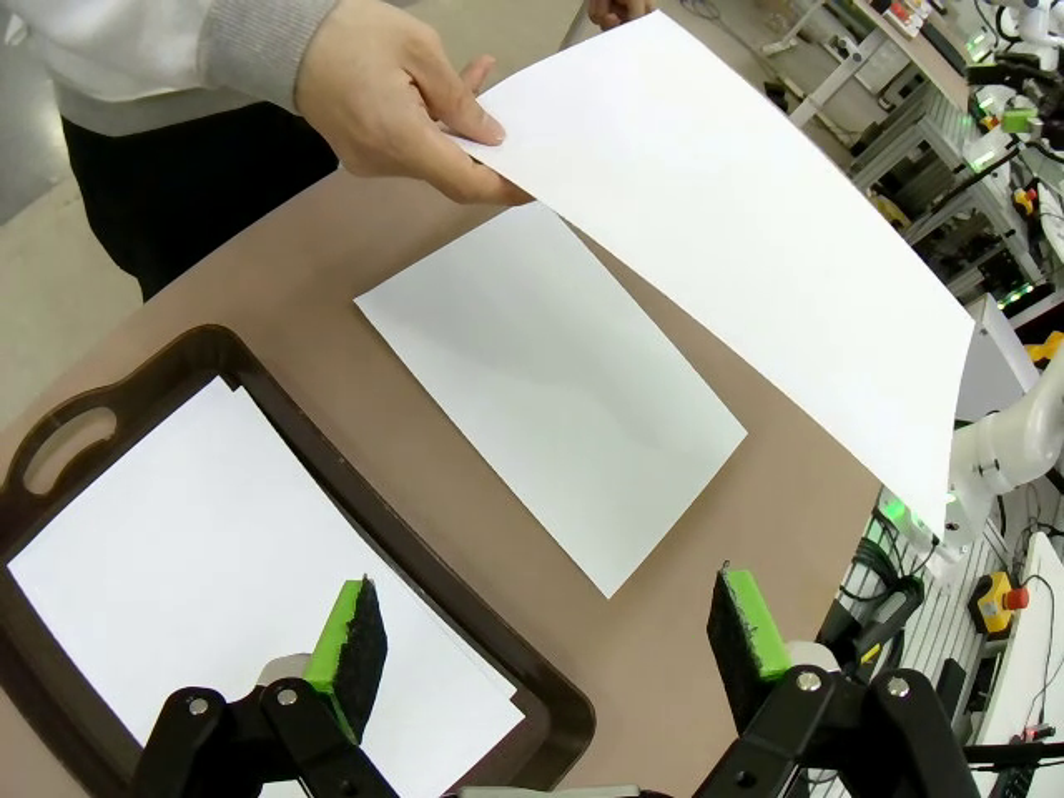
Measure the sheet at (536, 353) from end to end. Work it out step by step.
True size ≈ 29.4 cm
Opposite edges: (445, 248), (679, 518)
Size in the image = √((679 − 445)² + (518 − 248)²) = 357 px
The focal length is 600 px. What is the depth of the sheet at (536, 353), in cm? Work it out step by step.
Distance = focal length × true size / size in the image = 600 × 29.4 / 357 = 49.4 cm
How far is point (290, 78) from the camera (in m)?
0.25
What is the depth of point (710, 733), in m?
0.42
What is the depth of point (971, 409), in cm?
178.3
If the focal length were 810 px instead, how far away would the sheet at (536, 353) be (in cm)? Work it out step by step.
Distance = focal length × true size / size in the image = 810 × 29.4 / 357 = 66.7 cm
